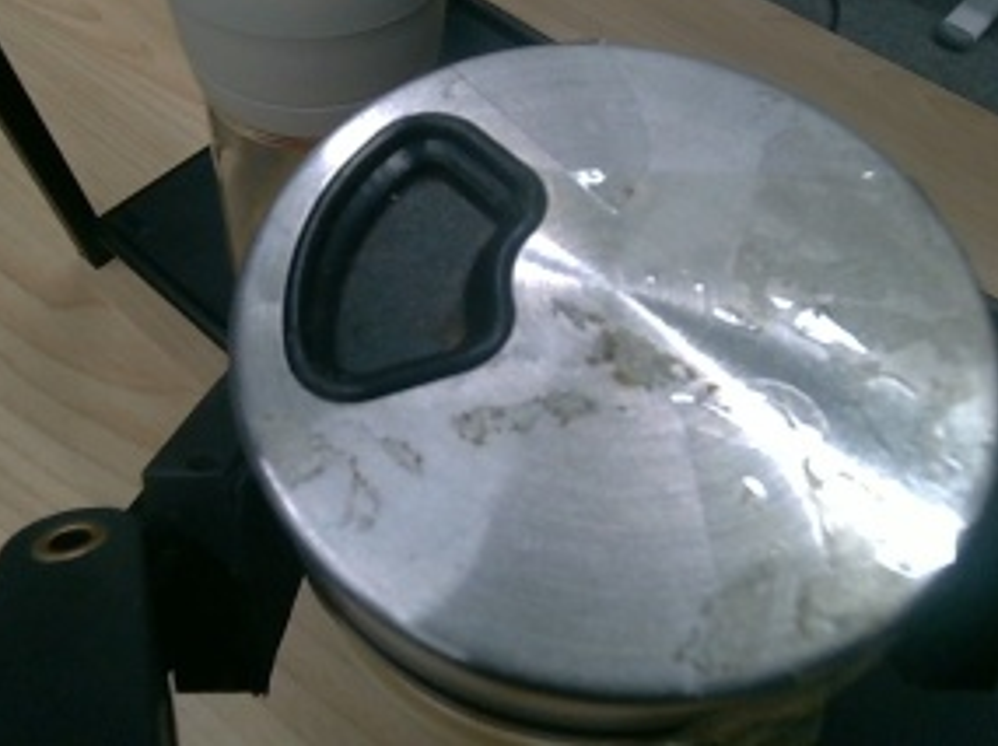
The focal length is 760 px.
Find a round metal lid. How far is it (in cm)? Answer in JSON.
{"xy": [625, 516], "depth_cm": 6.6}
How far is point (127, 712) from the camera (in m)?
0.051
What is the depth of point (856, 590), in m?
0.062
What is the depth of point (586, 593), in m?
0.062
